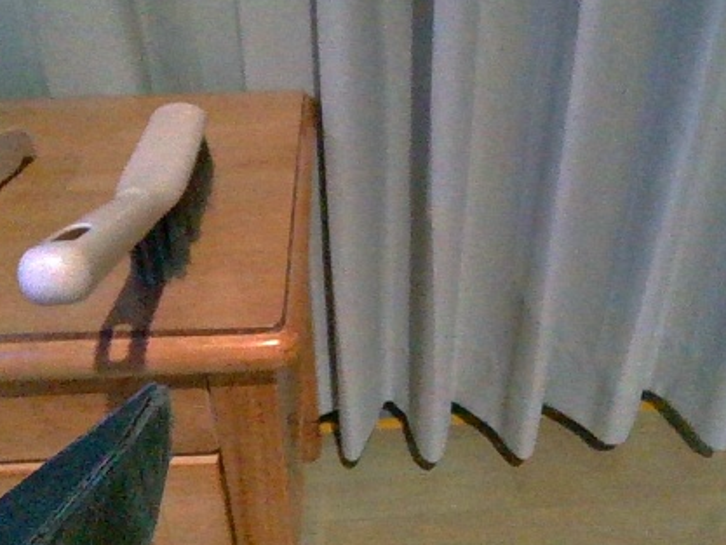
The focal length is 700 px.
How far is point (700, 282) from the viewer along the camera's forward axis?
0.879m

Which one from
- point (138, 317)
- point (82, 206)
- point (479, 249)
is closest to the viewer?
point (138, 317)

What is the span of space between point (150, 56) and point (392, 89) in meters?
0.250

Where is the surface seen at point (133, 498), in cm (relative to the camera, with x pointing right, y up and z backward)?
(-2.9, -2.9, -9.1)

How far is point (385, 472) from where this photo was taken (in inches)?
37.88

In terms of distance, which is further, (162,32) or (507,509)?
(507,509)

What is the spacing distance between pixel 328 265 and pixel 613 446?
509 mm

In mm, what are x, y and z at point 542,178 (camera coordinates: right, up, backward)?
(197, 103, -751)

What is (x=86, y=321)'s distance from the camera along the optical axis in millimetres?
373

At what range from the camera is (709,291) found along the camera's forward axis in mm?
883

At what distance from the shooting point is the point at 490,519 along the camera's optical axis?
2.937 feet

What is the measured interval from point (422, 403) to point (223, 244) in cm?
54.6

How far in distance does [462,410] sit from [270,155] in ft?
2.053

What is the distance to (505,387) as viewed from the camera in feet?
3.088

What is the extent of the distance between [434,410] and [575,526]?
232 mm

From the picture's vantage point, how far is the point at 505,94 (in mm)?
720

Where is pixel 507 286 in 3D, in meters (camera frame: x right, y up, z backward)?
(0.180, -0.017, -0.860)

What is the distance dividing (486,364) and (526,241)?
0.692 feet

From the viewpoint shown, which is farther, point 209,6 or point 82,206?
point 209,6

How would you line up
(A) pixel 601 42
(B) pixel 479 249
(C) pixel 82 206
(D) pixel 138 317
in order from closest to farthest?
1. (D) pixel 138 317
2. (C) pixel 82 206
3. (A) pixel 601 42
4. (B) pixel 479 249

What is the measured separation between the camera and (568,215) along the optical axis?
2.505 ft

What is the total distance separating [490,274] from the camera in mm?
850

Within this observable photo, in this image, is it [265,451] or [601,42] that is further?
[601,42]
